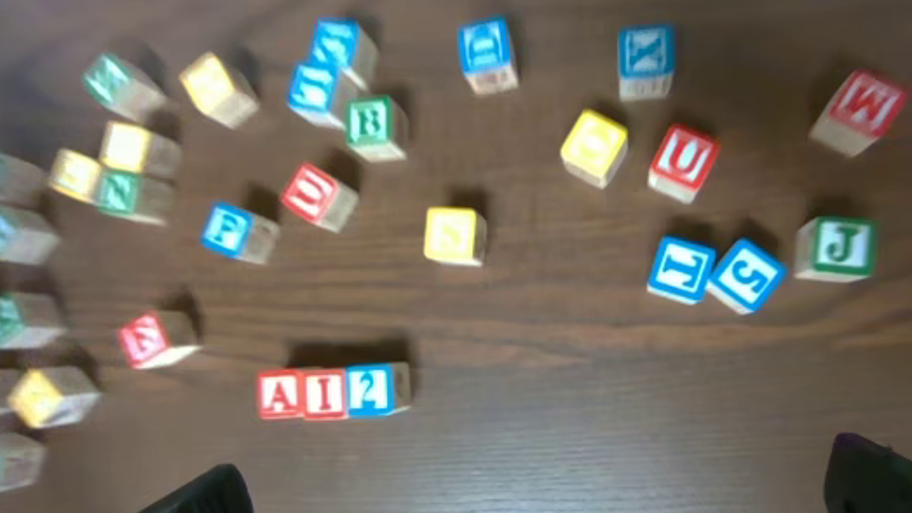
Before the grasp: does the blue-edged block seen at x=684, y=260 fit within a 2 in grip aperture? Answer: Yes.
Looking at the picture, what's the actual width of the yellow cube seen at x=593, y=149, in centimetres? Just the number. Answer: 3.4
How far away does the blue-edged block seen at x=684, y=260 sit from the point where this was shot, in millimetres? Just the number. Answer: 314
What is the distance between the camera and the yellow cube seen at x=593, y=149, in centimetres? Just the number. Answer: 32.9
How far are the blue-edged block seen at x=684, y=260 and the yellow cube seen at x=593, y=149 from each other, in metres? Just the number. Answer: 0.083
